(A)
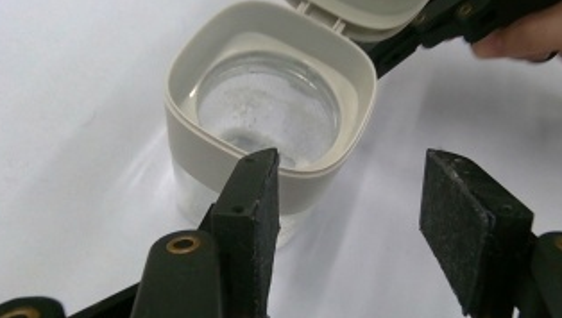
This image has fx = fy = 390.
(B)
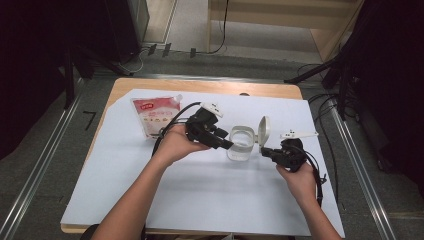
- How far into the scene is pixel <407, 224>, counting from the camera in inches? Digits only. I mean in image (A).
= 9.7
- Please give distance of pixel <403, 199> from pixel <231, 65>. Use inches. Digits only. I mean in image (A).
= 5.8
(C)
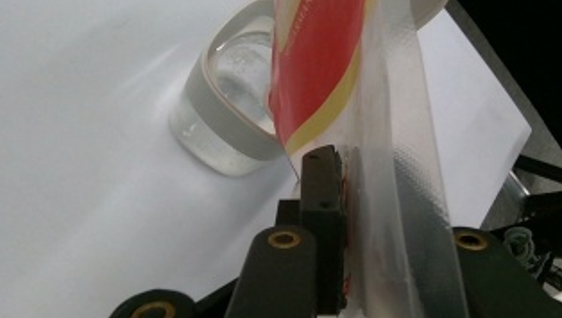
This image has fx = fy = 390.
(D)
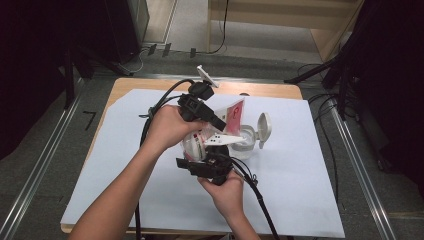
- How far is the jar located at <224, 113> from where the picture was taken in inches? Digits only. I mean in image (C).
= 7.9
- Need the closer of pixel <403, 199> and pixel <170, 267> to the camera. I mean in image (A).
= pixel <170, 267>
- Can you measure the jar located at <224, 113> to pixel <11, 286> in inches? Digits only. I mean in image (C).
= 6.3
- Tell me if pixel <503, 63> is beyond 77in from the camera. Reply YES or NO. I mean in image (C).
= NO.
